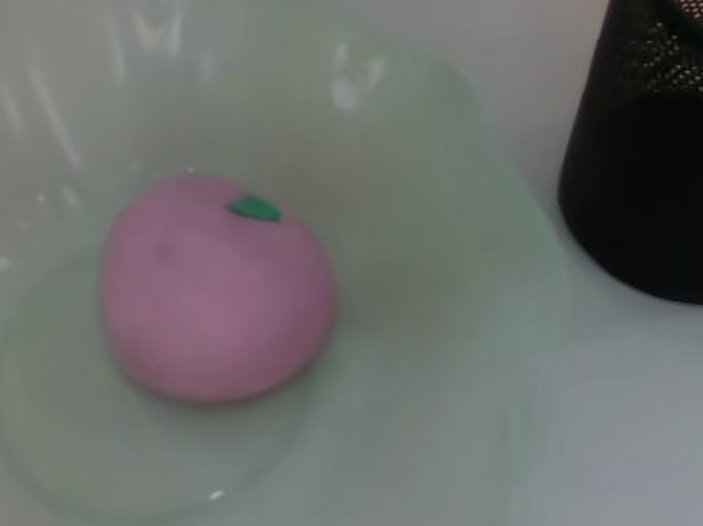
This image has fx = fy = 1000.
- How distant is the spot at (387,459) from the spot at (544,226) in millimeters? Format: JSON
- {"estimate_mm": 75}
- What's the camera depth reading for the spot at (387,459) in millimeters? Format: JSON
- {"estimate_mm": 270}
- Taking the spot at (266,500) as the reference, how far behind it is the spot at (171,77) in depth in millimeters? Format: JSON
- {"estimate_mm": 43}
